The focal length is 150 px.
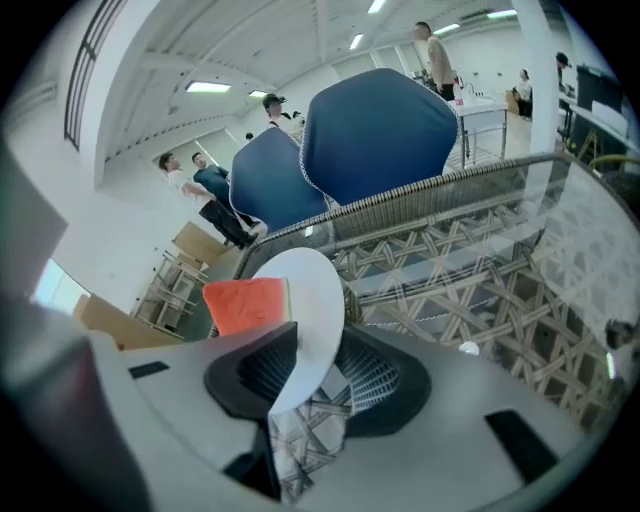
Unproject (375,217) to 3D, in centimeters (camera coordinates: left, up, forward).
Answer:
(-7.1, 4.6, 18.1)

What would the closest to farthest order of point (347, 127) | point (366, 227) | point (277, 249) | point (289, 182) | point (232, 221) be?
point (366, 227) → point (277, 249) → point (347, 127) → point (289, 182) → point (232, 221)

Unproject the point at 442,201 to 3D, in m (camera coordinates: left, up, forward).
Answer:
(-0.142, 0.061, 0.141)

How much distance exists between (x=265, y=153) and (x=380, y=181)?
0.483 metres

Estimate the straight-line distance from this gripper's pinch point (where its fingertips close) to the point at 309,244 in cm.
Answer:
13.6

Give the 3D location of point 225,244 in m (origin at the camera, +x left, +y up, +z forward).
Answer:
(2.277, 0.225, 3.286)

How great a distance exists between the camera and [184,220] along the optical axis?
2.451 metres

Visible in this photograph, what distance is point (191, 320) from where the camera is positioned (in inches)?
59.00

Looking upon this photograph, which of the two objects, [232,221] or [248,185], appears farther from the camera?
[232,221]

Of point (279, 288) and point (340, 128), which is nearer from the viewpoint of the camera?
point (279, 288)

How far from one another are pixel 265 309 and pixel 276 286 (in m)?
0.021

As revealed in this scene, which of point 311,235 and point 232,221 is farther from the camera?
point 232,221

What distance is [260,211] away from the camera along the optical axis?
0.712 meters

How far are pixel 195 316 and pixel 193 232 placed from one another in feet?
6.290

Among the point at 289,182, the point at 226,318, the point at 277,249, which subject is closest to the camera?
the point at 226,318

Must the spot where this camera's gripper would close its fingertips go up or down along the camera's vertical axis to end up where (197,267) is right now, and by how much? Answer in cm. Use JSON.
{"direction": "down", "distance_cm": 19.6}

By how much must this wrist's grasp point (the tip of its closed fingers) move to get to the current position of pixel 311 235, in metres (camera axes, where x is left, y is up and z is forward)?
(0.005, 0.080, 0.116)

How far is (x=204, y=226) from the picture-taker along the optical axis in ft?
9.412

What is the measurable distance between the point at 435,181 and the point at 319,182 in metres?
0.334

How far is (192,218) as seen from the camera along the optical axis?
262.5 centimetres

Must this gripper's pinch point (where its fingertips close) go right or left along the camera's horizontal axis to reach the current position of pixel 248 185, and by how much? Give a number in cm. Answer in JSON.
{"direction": "left", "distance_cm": 32.6}

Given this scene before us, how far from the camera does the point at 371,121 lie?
1.000 feet

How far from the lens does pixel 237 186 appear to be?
0.635 metres

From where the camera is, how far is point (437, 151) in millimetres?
298

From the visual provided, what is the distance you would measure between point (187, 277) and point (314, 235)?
290.3 centimetres

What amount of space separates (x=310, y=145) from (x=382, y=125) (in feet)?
0.659

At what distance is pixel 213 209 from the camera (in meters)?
1.647
